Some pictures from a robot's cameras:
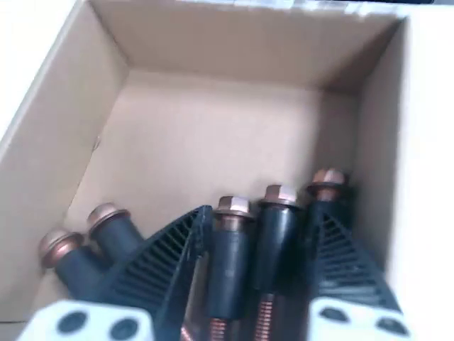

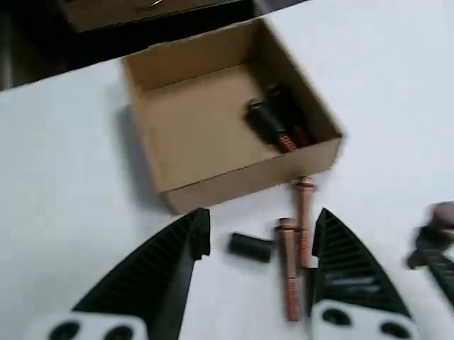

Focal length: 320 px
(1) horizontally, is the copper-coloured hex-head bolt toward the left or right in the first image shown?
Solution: left
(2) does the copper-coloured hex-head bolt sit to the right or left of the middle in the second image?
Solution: right
